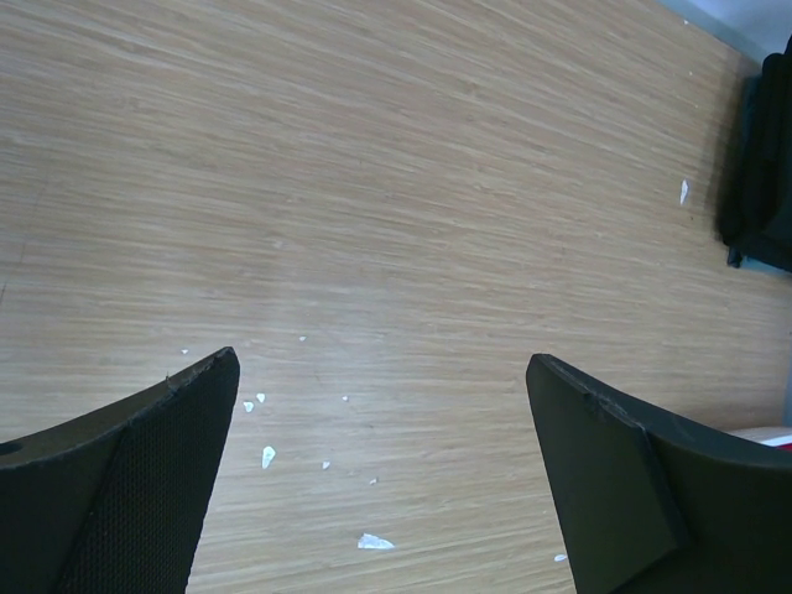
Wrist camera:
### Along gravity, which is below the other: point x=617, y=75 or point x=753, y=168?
point x=617, y=75

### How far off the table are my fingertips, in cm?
21.8

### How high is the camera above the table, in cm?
35.1

